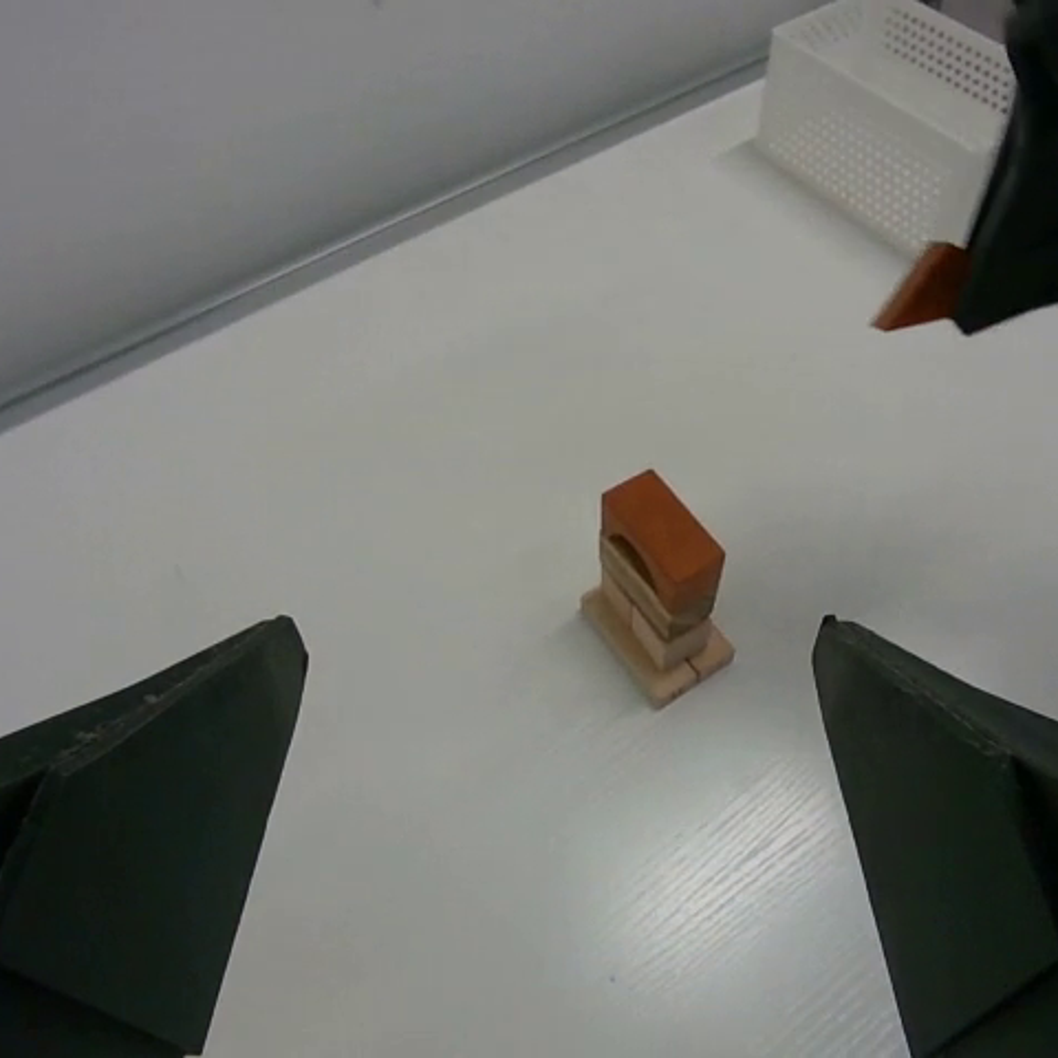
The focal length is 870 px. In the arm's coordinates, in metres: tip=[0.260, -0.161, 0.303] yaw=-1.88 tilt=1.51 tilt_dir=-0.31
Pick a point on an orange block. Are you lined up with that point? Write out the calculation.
Orange block: pixel (651, 523)
Going straight down, the gripper lands at: (598, 967)
Gap right in the picture ≈ 0.031 m
Gap up in the picture ≈ 0.167 m
Picture right, in the arm's axes = (cos(yaw), sin(yaw)) = (cos(-1.88), sin(-1.88)) = (-0.304, -0.953)
Picture up, in the arm's axes = (-sin(yaw), cos(yaw)) = (0.953, -0.304)
Move = gap right * picture right + gap up * picture up = 0.031 * (-0.304, -0.953) + 0.167 * (0.953, -0.304) = (0.150, -0.080) m
Goal = tip + move = (0.260, -0.161) + (0.150, -0.080) = (0.410, -0.241) m
Distance to move = sqrt(0.150^2 + (-0.080)^2) = 0.170 m
Lined up (within 0.02 m)? 0.170 >= 0.02, so no
